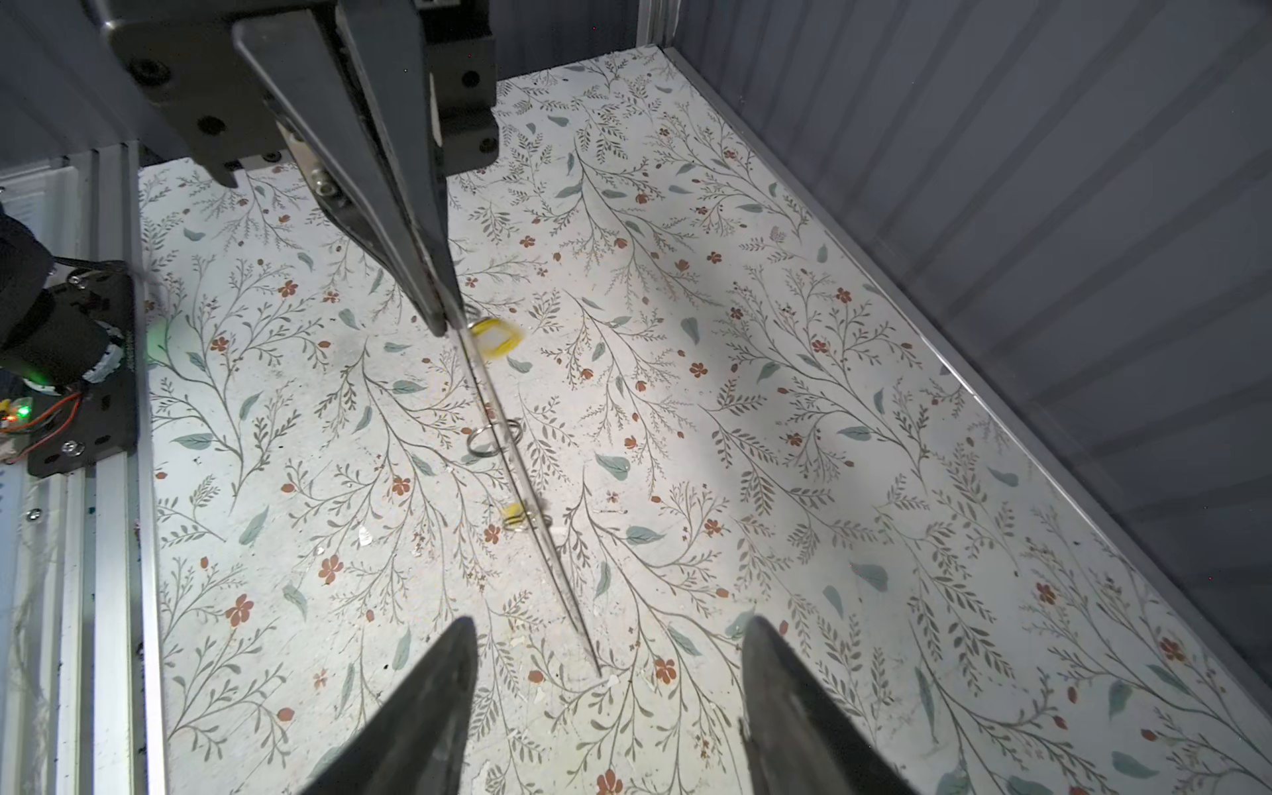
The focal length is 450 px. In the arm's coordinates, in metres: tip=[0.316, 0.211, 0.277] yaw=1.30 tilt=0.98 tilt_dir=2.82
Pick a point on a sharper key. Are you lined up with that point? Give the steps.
Sharper key: at (515, 515)
Where the gripper would land if it went straight down: (580, 651)
Error right in the picture ≈ -0.057 m
Error up in the picture ≈ 0.093 m
Picture right, in the arm's axes = (cos(yaw), sin(yaw)) = (cos(1.30), sin(1.30)) = (0.267, 0.964)
Picture up, in the arm's axes = (-sin(yaw), cos(yaw)) = (-0.964, 0.267)
Move = error right · picture right + error up · picture up = -0.057 · (0.267, 0.964) + 0.093 · (-0.964, 0.267) = (-0.105, -0.030) m
New position = tip + move = (0.316, 0.211) + (-0.105, -0.030) = (0.211, 0.181) m
Length of the move = √((-0.105)² + (-0.030)²) = 0.109 m
Lined up (within 0.02 m)? 0.109 ≥ 0.02, so no
